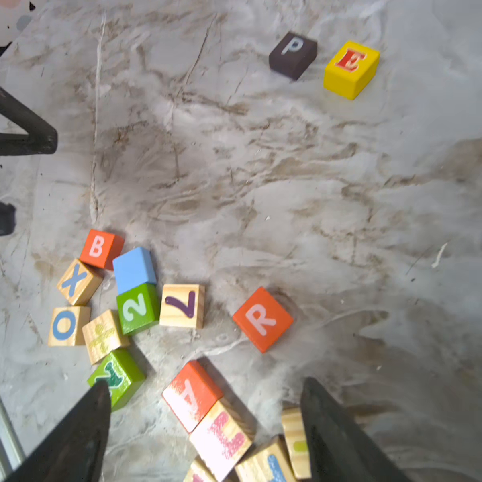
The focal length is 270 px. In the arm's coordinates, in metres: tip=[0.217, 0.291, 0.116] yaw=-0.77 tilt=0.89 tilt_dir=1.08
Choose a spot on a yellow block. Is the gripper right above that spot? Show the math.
Yellow block: pixel (290, 415)
Going straight down, the gripper lands at: (255, 375)
Offset right in the image: about 0.022 m
Offset up in the image: about -0.019 m
Image right, in the arm's axes = (cos(yaw), sin(yaw)) = (cos(-0.77), sin(-0.77)) = (0.718, -0.696)
Image up, in the arm's axes = (-sin(yaw), cos(yaw)) = (0.696, 0.718)
Move = offset right * image right + offset up * image up = 0.022 * (0.718, -0.696) + (-0.019) * (0.696, 0.718) = (0.003, -0.029) m
Goal = tip + move = (0.217, 0.291) + (0.003, -0.029) = (0.220, 0.262) m
Distance to move = sqrt(0.003^2 + (-0.029)^2) = 0.029 m
Lined up (within 0.02 m)? 0.029 >= 0.02, so no
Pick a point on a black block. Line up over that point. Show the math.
Black block: pixel (293, 54)
Going straight down, the gripper lands at: (255, 375)
Offset right in the image: about 0.051 m
Offset up in the image: about 0.238 m
Image right, in the arm's axes = (cos(yaw), sin(yaw)) = (cos(-0.77), sin(-0.77)) = (0.718, -0.696)
Image up, in the arm's axes = (-sin(yaw), cos(yaw)) = (0.696, 0.718)
Move = offset right * image right + offset up * image up = 0.051 * (0.718, -0.696) + 0.238 * (0.696, 0.718) = (0.202, 0.135) m
Goal = tip + move = (0.217, 0.291) + (0.202, 0.135) = (0.419, 0.426) m
Distance to move = sqrt(0.202^2 + 0.135^2) = 0.243 m
Lined up to begin with (within 0.02 m)? 0.243 >= 0.02, so no
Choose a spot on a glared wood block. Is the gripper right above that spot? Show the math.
Glared wood block: pixel (183, 297)
Going straight down, the gripper lands at: (255, 375)
Offset right in the image: about -0.048 m
Offset up in the image: about 0.048 m
Image right, in the arm's axes = (cos(yaw), sin(yaw)) = (cos(-0.77), sin(-0.77)) = (0.718, -0.696)
Image up, in the arm's axes = (-sin(yaw), cos(yaw)) = (0.696, 0.718)
Move = offset right * image right + offset up * image up = -0.048 * (0.718, -0.696) + 0.048 * (0.696, 0.718) = (-0.001, 0.068) m
Goal = tip + move = (0.217, 0.291) + (-0.001, 0.068) = (0.216, 0.359) m
Distance to move = sqrt((-0.001)^2 + 0.068^2) = 0.068 m
Lined up (within 0.02 m)? 0.068 >= 0.02, so no
